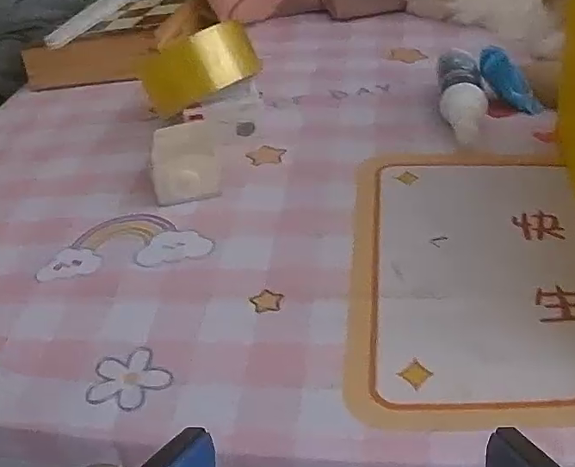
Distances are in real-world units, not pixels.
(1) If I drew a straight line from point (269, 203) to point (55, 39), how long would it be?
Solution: Around 0.304 m, point to point.
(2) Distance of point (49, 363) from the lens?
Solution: The camera is 0.297 m from point (49, 363).
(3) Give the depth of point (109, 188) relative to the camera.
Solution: About 0.421 m.
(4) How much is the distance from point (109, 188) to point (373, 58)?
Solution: About 0.264 m, straight-line.
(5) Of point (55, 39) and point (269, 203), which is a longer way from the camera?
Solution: Point (55, 39).
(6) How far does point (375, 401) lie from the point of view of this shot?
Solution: Maybe 0.257 m.
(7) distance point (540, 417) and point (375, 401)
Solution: Just about 0.069 m.
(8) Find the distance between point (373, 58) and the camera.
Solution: It's 0.552 m away.
